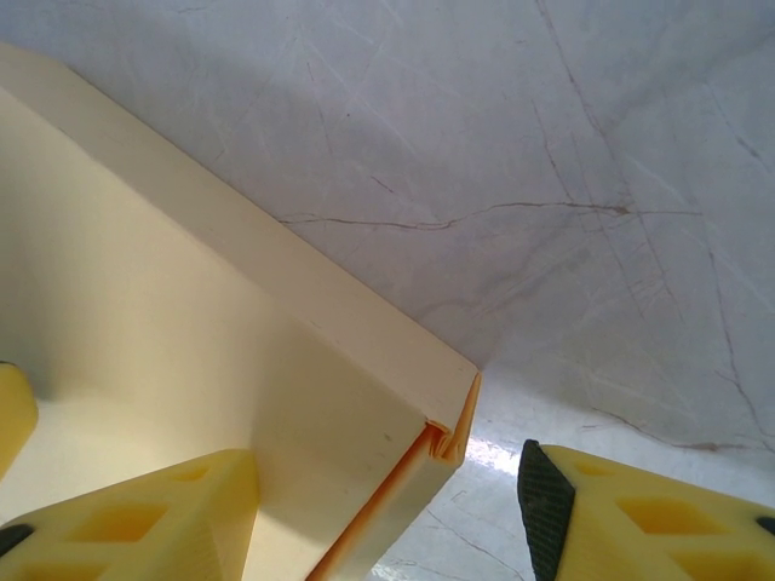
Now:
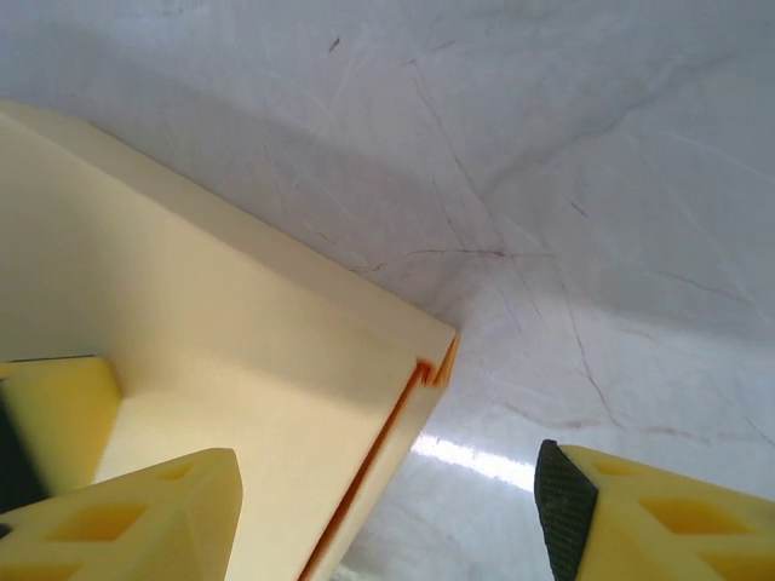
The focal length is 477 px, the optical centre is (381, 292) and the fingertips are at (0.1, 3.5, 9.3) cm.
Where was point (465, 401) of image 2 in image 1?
[554, 404]
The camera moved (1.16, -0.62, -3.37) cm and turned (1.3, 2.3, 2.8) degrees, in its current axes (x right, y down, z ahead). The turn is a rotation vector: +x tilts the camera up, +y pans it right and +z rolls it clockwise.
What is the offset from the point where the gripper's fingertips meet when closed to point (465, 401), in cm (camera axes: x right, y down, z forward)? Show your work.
Same point in image 1: (554, 404)
Lens distortion: small
Corrected for the turn = (554, 404) rotated by (-1.3, -2.3, -2.8) degrees = (539, 406)
Shift in x = 539 - 465 = 74 px
Pixels from centre = 539 - 381 = 158 px
Depth = (focal length * move right - pixels from centre * move ahead) / shift = (477 * 1.16 - 158 * (-3.37)) / 74 = (553.32 - (-532.46)) / 74 = 1085.78 / 74 = 14.7 cm
Right of the camera = (x - centre x) * depth / focal length = (465 - 381) * 14.7 / 477 = 2.6 cm
Down from the camera = (y - centre y) * depth / focal length = (401 - 292) * 14.7 / 477 = 3.4 cm
From the fingertips = (right, down, depth) - fingertips = (2.6, 3.4, 14.7) - (0.1, 3.5, 9.3) = (2.5, -0.1, 5.4) cm
Between the fingers? no
